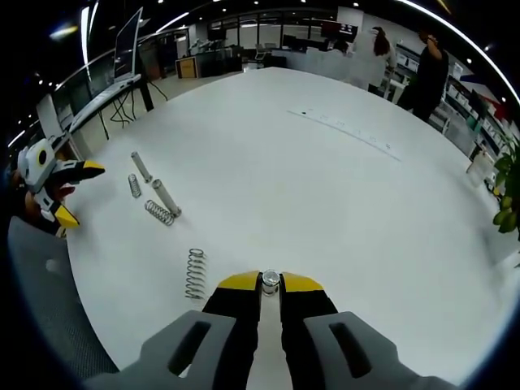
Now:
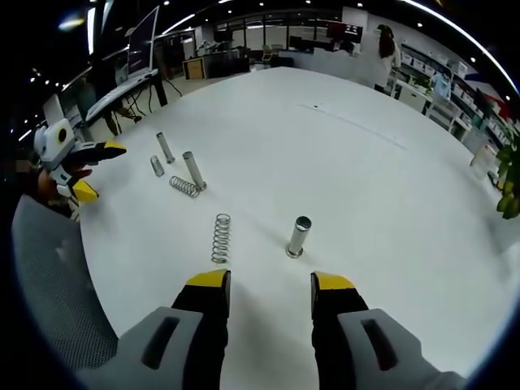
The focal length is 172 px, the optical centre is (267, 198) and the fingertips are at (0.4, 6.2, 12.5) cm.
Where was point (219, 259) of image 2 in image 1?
[193, 295]
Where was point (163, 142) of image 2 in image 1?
[139, 162]
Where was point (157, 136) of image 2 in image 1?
[131, 155]
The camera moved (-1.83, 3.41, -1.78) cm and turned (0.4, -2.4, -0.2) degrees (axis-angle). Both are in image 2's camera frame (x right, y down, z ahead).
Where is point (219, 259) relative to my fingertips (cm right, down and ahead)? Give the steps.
Match in image 1: (193, 295)
Lens distortion: too large to triangulate
Estimated depth ≈ 16.0 cm
Right of the camera ≈ -4.8 cm
Down from the camera ≈ 6.2 cm
Offset = (right, down, depth) − fingertips = (-4.8, 6.2, 16.0) − (0.4, 6.2, 12.5) = (-5.2, 0.0, 3.5) cm
Between the fingers? no
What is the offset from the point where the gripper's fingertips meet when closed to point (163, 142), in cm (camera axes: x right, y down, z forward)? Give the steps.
Match in image 1: (139, 162)
Lens distortion: too large to triangulate
Estimated depth ≈ 22.8 cm
Right of the camera ≈ -16.5 cm
Down from the camera ≈ -8.9 cm
Offset = (right, down, depth) − fingertips = (-16.5, -8.9, 22.8) − (0.4, 6.2, 12.5) = (-16.9, -15.1, 10.3) cm
Between the fingers? no
